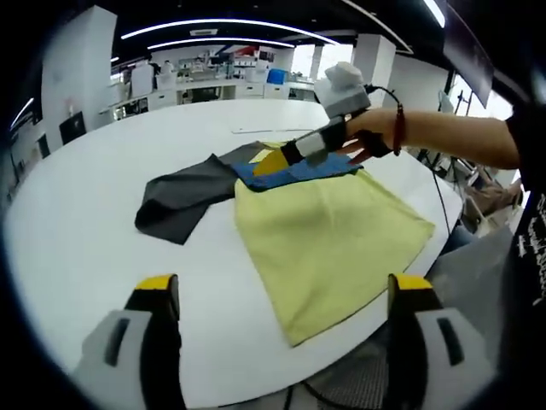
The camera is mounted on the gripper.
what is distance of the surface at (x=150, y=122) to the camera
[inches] 23.3 inches
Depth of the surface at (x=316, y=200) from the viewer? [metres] 0.321 metres
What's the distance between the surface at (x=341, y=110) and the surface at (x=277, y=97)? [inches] 98.0 inches
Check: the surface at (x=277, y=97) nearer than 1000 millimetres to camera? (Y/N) N
